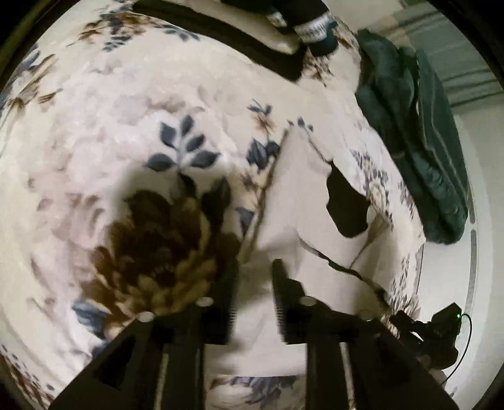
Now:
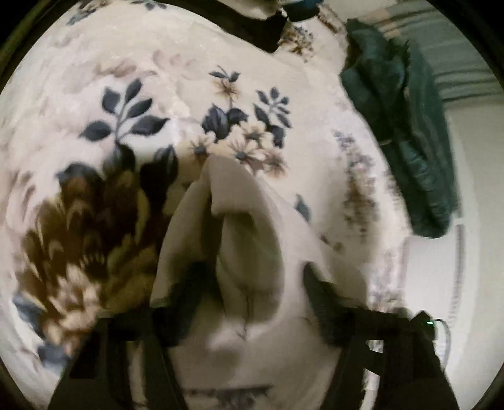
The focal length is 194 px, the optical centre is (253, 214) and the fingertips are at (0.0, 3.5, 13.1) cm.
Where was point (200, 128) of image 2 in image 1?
[246, 161]
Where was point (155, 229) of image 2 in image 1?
[215, 244]
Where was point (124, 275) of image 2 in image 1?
[189, 282]
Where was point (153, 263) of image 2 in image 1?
[213, 272]
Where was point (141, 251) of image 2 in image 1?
[203, 262]
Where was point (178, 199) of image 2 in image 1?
[232, 221]
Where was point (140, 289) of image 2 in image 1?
[201, 293]
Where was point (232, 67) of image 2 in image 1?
[265, 100]
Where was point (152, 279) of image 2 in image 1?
[212, 284]
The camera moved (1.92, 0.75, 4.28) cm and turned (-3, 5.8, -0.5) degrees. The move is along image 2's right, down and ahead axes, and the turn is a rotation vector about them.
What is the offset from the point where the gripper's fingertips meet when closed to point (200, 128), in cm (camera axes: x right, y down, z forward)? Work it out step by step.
Match in image 1: (246, 161)
Lens distortion: too large to triangulate
Depth ≈ 15.3 cm
Right of the camera ≈ -4.6 cm
Down from the camera ≈ -7.5 cm
Offset = (right, down, depth) - fingertips = (-4.6, -7.5, 15.3) - (0.0, 3.5, 13.1) = (-4.6, -11.0, 2.2) cm
Would the fingertips close on that exact spot? no
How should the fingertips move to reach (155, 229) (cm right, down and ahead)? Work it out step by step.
Match in image 1: (215, 244)
Lens distortion: too large to triangulate
Depth ≈ 12.9 cm
Right of the camera ≈ -7.2 cm
Down from the camera ≈ 1.1 cm
Offset = (right, down, depth) - fingertips = (-7.2, 1.1, 12.9) - (0.0, 3.5, 13.1) = (-7.2, -2.4, -0.2) cm
Would the fingertips close on that exact spot? no
